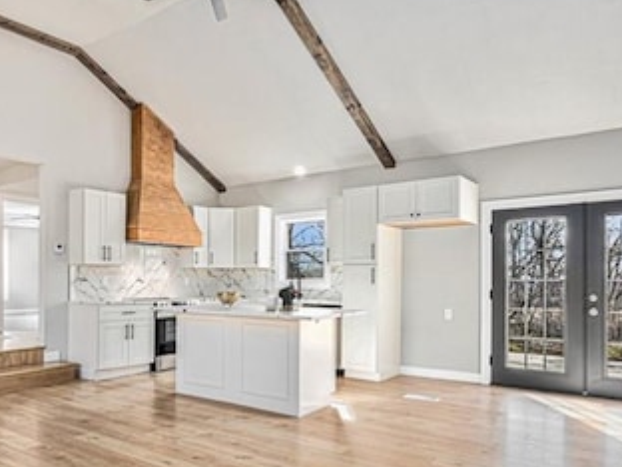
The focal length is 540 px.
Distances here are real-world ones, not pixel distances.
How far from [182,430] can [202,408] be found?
0.75 meters

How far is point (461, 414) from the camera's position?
195 inches

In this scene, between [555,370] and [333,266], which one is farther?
[333,266]

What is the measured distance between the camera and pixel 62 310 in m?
6.49

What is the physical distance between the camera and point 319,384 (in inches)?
197

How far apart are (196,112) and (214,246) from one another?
6.83 ft

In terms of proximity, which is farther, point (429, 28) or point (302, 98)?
point (302, 98)

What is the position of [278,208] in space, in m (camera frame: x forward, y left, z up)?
(8.40, 0.56, 0.35)

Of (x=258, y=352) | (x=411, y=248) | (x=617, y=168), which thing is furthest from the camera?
(x=411, y=248)

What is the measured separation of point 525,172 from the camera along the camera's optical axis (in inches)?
254

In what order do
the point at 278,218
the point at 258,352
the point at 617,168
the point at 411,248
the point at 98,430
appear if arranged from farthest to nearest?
the point at 278,218 > the point at 411,248 > the point at 617,168 > the point at 258,352 > the point at 98,430

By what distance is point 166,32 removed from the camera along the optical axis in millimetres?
6334

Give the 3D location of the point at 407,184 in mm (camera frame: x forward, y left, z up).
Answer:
(6624, -1091, 540)

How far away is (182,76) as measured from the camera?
692 centimetres

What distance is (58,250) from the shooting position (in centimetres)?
661

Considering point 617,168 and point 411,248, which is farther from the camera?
point 411,248

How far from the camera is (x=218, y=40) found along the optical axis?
6.26 metres

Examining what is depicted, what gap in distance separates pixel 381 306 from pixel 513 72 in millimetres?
2849

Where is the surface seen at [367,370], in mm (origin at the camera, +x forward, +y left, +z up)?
(6621, -666, -1707)

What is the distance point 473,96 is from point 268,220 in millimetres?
3479

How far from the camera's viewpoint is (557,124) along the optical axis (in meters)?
6.13

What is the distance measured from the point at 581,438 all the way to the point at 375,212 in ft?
11.1

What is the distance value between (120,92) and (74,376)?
3898 mm
